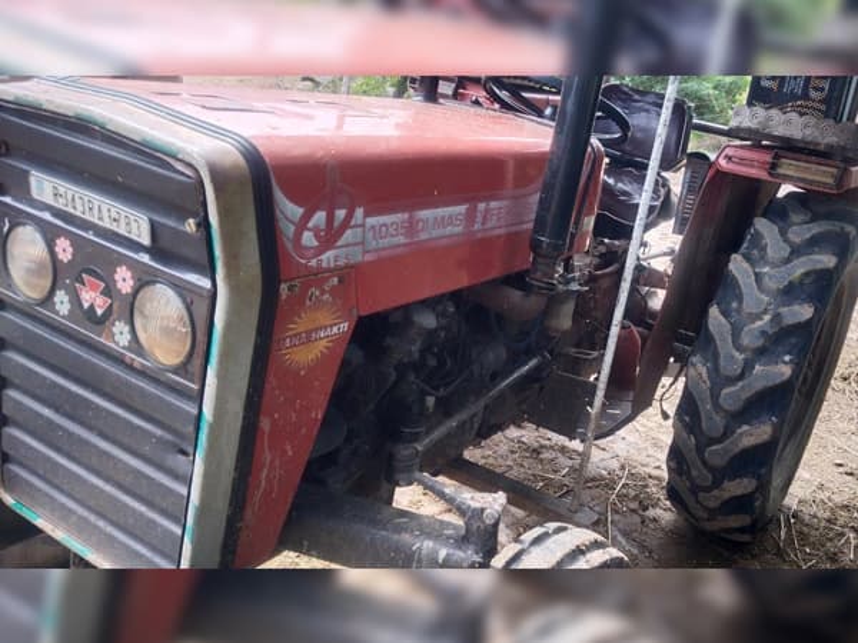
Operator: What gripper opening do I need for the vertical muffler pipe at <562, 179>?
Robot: 0.07 meters
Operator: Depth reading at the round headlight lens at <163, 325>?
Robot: 2.30 meters
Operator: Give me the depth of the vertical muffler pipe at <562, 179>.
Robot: 2.55 meters
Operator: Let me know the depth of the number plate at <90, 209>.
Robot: 2.38 meters
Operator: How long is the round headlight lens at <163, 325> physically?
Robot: 0.15 meters
